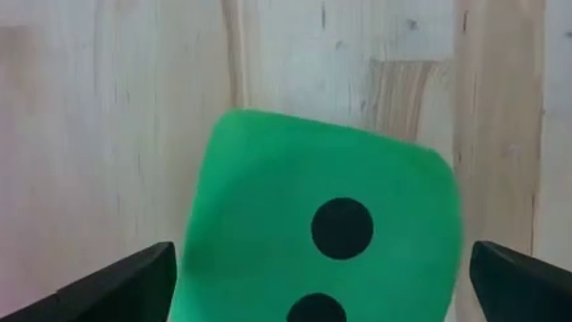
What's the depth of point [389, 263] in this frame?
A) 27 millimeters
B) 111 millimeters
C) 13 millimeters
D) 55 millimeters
B)
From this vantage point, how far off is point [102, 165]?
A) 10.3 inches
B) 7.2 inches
B)
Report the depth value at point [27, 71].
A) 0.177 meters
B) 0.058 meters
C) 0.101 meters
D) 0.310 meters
A)
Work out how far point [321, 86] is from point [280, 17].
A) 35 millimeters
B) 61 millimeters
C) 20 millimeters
A)
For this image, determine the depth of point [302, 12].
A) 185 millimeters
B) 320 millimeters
A)
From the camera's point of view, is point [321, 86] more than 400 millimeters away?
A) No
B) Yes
A)
